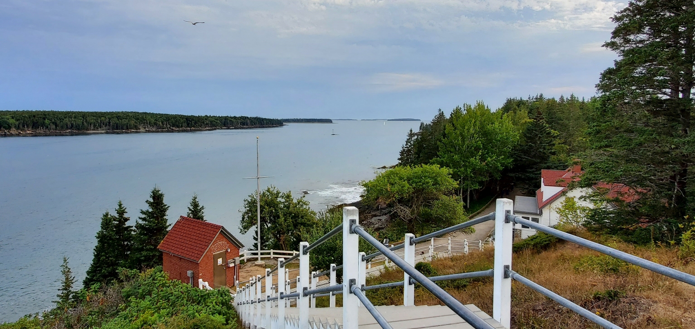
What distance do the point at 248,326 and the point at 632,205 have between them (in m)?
12.4

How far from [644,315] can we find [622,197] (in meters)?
12.4

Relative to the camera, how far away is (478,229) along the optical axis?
3243 centimetres

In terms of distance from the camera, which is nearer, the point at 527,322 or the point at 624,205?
the point at 527,322

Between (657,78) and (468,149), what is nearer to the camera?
(657,78)

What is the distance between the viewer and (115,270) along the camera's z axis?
23801 millimetres

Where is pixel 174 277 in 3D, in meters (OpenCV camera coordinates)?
(-8.43, 5.41, 19.79)

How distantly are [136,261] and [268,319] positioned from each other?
22.3 metres

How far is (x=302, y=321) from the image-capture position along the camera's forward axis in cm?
416

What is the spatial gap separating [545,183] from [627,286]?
27731mm

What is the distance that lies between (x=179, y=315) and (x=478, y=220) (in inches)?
288

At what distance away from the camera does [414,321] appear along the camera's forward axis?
3848mm

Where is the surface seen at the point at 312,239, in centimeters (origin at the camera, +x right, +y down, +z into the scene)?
(-213, 413, 2380)

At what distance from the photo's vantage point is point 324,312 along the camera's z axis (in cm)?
509

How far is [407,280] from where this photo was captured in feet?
15.5

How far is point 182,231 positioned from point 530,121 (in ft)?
140

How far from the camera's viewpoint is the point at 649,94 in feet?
43.8

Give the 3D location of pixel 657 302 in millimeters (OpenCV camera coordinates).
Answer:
(3657, 1624, 5624)

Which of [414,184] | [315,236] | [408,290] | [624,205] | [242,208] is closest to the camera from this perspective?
[408,290]

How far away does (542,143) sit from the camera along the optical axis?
44987 mm

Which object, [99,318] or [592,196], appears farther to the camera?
[592,196]

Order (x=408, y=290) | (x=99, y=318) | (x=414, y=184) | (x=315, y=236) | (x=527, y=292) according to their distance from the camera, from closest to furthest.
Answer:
(x=408, y=290) → (x=527, y=292) → (x=99, y=318) → (x=315, y=236) → (x=414, y=184)

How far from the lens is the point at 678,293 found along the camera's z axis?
5.99 metres
